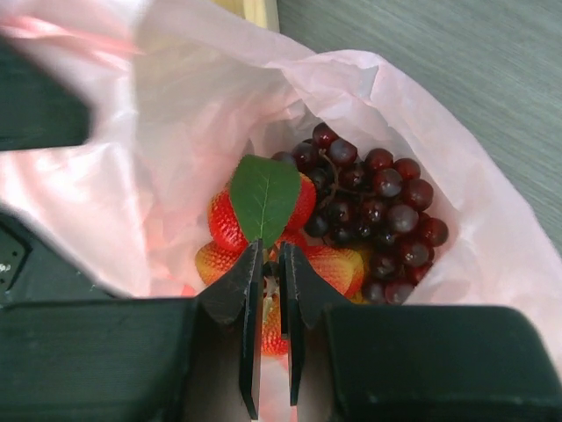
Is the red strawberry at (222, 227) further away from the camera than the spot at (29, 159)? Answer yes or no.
yes

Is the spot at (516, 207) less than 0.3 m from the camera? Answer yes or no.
yes

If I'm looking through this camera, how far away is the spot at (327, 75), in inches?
I'd estimate 7.4 in.

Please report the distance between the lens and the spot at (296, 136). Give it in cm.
Estimated at 24.7 cm.

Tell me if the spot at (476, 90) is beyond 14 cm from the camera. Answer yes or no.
yes

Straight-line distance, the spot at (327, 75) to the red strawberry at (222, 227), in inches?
~4.0 in

